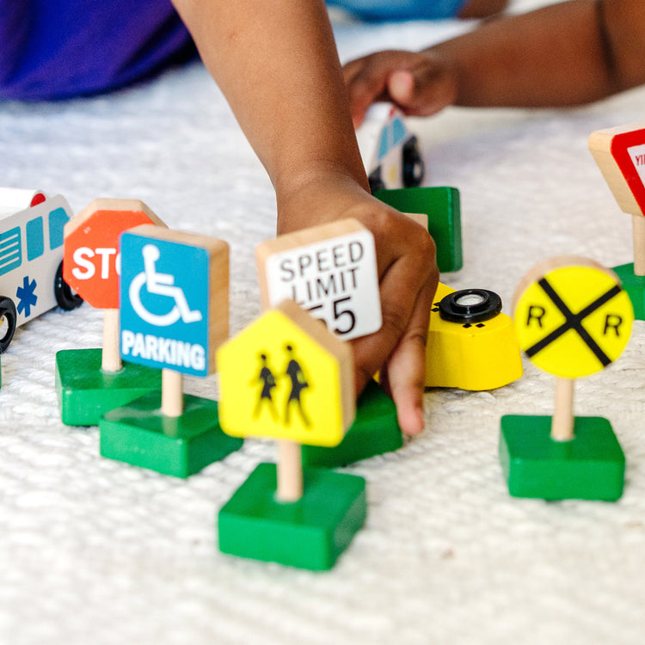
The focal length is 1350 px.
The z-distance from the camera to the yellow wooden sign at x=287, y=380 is 442 millimeters.
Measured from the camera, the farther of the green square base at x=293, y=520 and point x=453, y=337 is point x=453, y=337.
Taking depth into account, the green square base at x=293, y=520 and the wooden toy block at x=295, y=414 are 37 millimeters apart.
